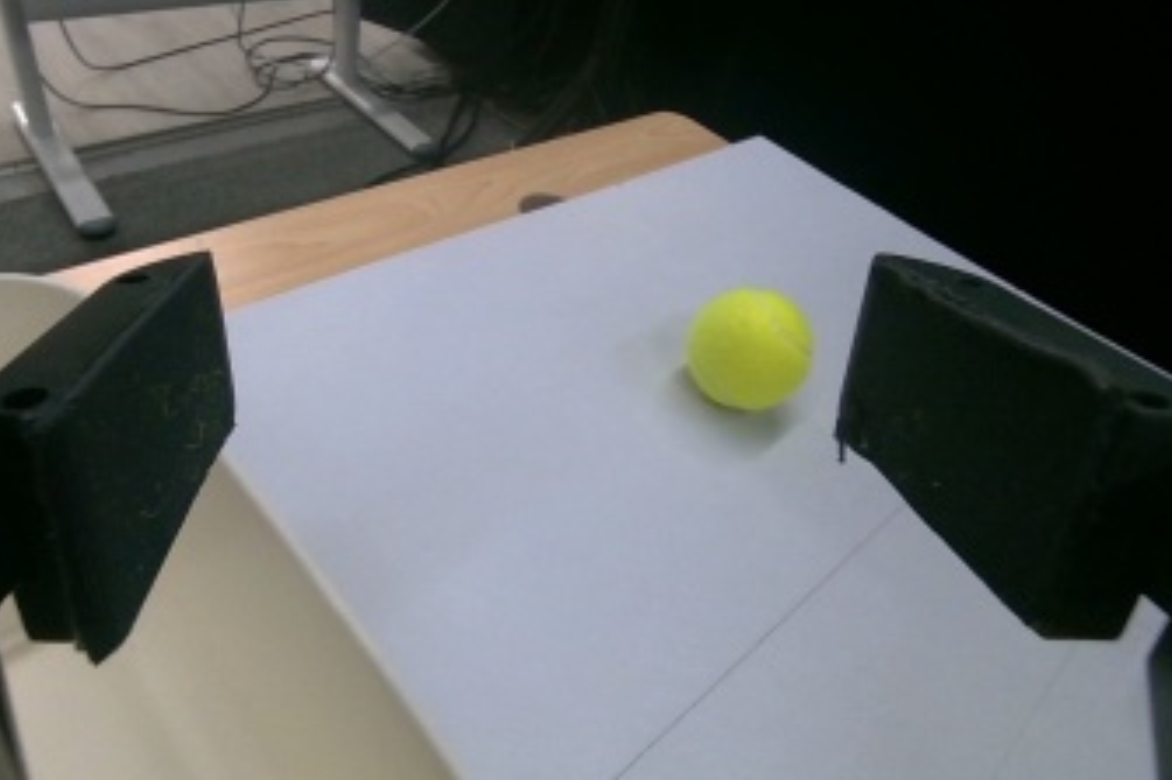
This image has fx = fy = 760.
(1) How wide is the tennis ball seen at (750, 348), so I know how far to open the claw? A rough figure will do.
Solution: approximately 7 centimeters
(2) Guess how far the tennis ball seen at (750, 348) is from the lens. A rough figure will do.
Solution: approximately 39 centimeters
